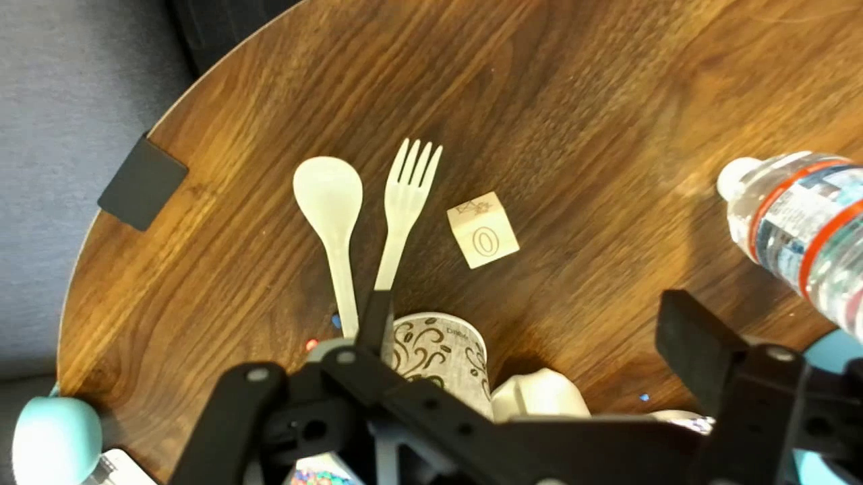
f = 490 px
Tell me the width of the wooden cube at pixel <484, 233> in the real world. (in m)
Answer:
A grasp on the wooden cube at pixel <484, 233> requires a jaw opening of about 0.031 m.
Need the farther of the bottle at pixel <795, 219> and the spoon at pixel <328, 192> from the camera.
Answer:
Out of the bottle at pixel <795, 219> and the spoon at pixel <328, 192>, the one further from the camera is the spoon.
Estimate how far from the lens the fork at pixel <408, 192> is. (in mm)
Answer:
Seen from the camera, the fork at pixel <408, 192> lies at a depth of 283 mm.
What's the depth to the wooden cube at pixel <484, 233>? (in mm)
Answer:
In this image, the depth of the wooden cube at pixel <484, 233> is roughly 274 mm.
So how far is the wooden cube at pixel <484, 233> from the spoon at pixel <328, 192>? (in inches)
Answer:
Measured point to point, the wooden cube at pixel <484, 233> and the spoon at pixel <328, 192> are 3.5 in apart.
